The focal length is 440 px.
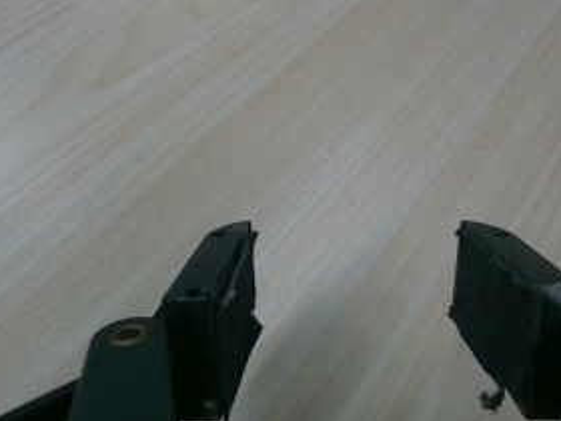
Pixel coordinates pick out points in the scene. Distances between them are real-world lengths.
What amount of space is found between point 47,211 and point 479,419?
0.15 m

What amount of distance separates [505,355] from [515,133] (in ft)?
0.40

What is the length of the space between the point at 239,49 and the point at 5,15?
0.11 m

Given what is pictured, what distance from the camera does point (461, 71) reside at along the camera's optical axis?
0.601 feet

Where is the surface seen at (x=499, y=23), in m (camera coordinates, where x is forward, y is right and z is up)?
(0.198, 0.104, 0.089)

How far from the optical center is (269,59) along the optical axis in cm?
19.1

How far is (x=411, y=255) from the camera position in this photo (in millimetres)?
142

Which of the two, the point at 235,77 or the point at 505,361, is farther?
the point at 235,77

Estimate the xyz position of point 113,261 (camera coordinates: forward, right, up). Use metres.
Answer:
(0.146, -0.054, -0.017)

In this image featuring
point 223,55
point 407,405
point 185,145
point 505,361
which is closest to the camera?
point 505,361

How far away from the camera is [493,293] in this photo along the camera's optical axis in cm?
7.9

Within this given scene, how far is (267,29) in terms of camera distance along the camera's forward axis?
0.20 m

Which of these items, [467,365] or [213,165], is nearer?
[467,365]

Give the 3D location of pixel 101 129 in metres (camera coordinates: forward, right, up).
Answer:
(0.175, -0.068, 0.031)

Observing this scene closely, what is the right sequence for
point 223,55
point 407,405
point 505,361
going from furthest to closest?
point 223,55
point 407,405
point 505,361

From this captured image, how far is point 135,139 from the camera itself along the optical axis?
0.17 meters

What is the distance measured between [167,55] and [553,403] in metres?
0.19

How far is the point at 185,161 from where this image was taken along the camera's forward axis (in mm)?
166

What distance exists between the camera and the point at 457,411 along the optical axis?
117mm

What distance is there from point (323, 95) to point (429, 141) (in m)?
0.05

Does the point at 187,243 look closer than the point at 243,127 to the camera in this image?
Yes

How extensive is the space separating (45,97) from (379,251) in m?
0.15

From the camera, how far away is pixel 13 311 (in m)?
0.14
